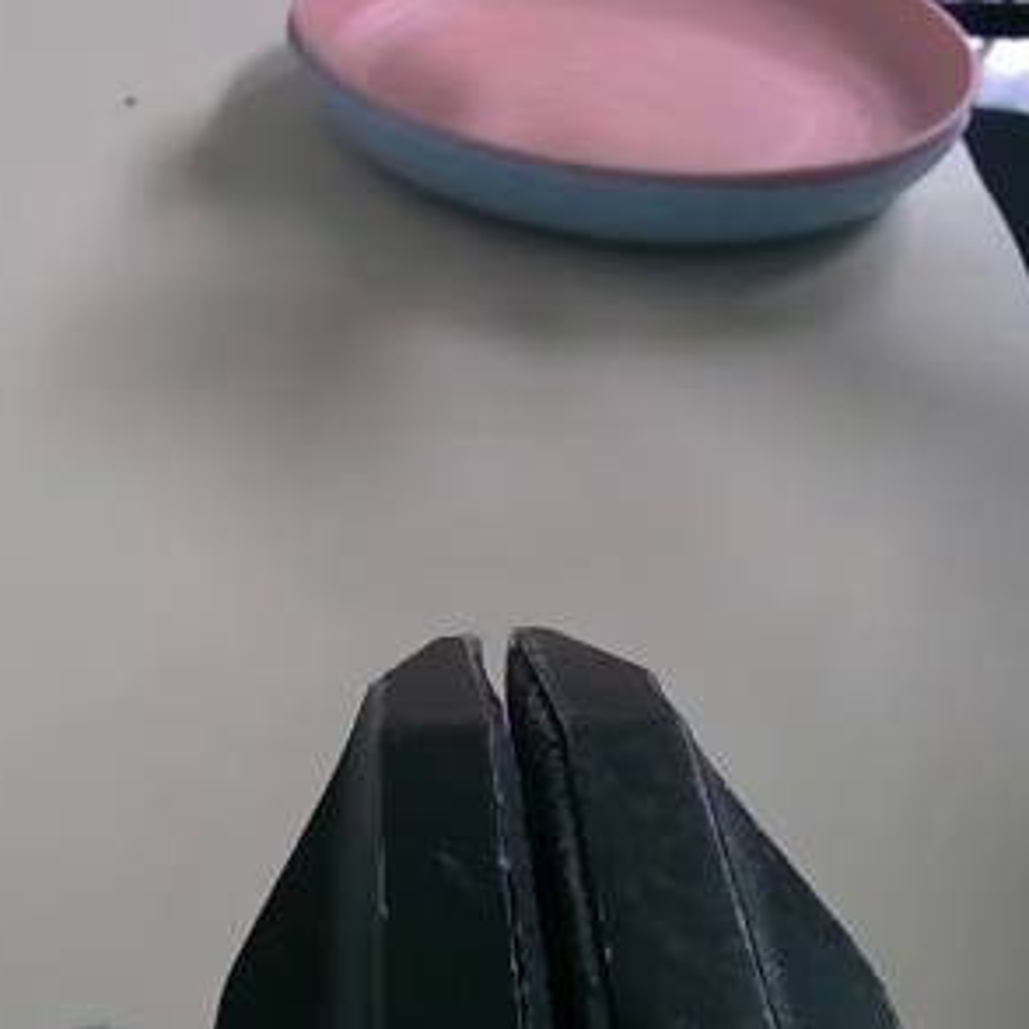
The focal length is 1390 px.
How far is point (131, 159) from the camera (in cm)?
36.3
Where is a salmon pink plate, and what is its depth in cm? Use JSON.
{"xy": [565, 68], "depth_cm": 41.1}
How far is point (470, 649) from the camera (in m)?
0.09
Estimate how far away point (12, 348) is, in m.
0.29
